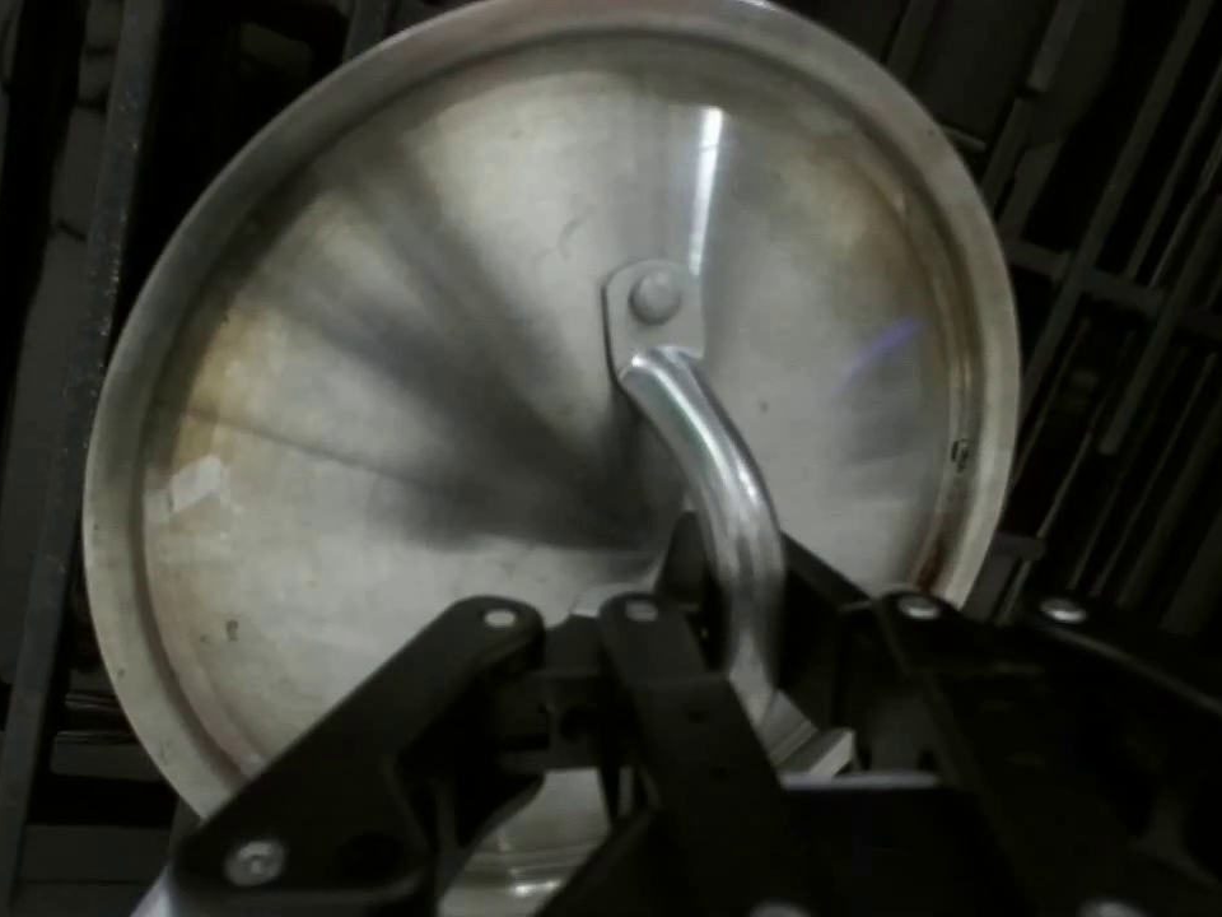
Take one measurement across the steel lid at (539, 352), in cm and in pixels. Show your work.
Real size ≈ 18.0 cm
Opposite edges: (86, 481), (991, 225)
Size in the image = √((991 - 86)² + (481 - 225)²) = 941 px
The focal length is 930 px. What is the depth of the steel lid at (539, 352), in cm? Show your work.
Depth = focal length × real size / size in the image = 930 × 18.0 / 941 = 17.8 cm
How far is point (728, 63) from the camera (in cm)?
16.7
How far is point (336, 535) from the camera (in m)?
0.173
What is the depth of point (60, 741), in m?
0.299
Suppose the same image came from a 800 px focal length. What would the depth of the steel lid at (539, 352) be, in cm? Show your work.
Depth = focal length × real size / size in the image = 800 × 18.0 / 941 = 15.3 cm
